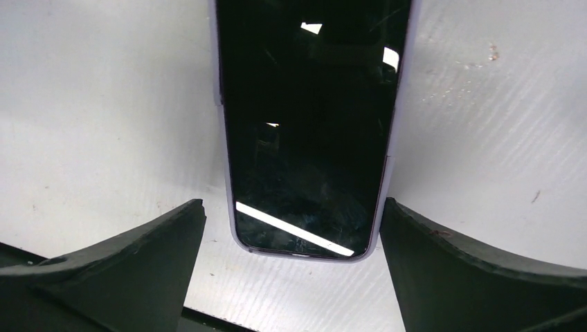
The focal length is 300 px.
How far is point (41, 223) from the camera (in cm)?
19.1
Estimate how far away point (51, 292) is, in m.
0.056
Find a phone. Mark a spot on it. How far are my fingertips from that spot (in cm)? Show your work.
Where the fingertips would meet: pixel (291, 204), depth ≈ 14.9 cm
Phone: pixel (312, 55), depth ≈ 11.6 cm
Forward = object depth - fingertip depth = 11.6 - 14.9 = -3.3 cm
Right of the fingertips ≈ 0.8 cm
Down from the fingertips ≈ -6.2 cm
Straight-line distance = √(forward² + right² + down²) = √((-3.3)² + 0.8² + (-6.2)²) = 7.1 cm
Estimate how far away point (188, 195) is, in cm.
16.7
